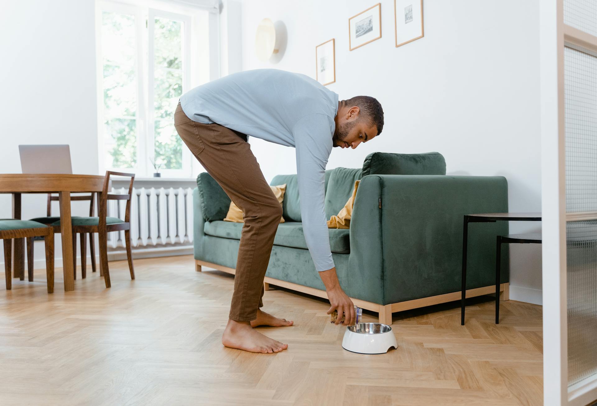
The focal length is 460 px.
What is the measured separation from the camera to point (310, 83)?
62.3 inches

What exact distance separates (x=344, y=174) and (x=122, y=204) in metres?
2.41

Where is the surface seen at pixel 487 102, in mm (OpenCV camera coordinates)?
(1058, -561, 2594)

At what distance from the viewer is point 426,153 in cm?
255

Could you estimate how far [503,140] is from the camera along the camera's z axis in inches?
99.3

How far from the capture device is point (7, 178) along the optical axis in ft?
9.24

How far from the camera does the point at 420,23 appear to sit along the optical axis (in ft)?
9.65

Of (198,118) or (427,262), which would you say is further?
(427,262)

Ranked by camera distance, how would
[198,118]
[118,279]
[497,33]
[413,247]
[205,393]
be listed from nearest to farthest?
[205,393] → [198,118] → [413,247] → [497,33] → [118,279]

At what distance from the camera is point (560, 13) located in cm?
108

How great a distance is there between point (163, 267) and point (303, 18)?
2.51 metres

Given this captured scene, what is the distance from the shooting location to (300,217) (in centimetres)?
348

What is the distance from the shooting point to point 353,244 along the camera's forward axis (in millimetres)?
2111

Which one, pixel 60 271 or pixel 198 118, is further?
pixel 60 271

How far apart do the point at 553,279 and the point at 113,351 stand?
58.0 inches

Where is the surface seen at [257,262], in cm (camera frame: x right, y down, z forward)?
(-15, 21, 167)

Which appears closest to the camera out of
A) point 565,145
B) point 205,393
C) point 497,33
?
point 565,145

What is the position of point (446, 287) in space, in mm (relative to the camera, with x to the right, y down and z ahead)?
(713, 408, 2230)

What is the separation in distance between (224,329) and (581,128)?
152 cm

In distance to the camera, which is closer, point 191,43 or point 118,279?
point 118,279

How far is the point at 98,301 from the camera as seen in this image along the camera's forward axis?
8.66 ft

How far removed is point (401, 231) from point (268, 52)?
3051 mm

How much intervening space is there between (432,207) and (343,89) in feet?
5.73
